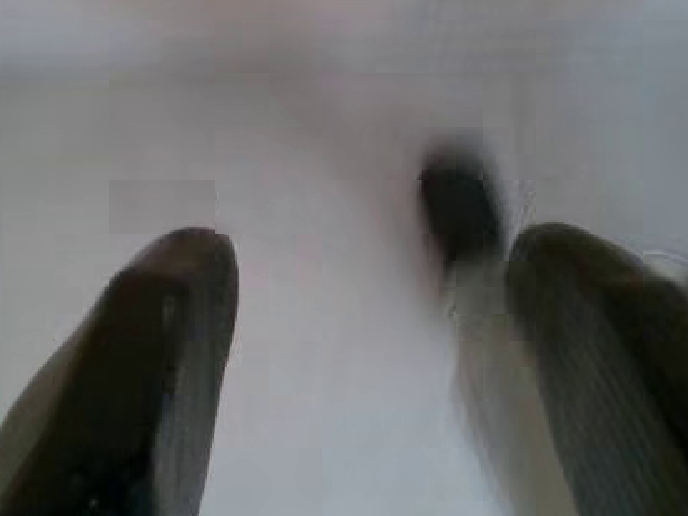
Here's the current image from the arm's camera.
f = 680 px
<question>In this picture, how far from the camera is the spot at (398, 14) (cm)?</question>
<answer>48.0 cm</answer>
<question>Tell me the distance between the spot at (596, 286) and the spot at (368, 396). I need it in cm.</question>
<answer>58.3 cm</answer>
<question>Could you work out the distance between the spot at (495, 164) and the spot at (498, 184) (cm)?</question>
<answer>1.9 cm</answer>
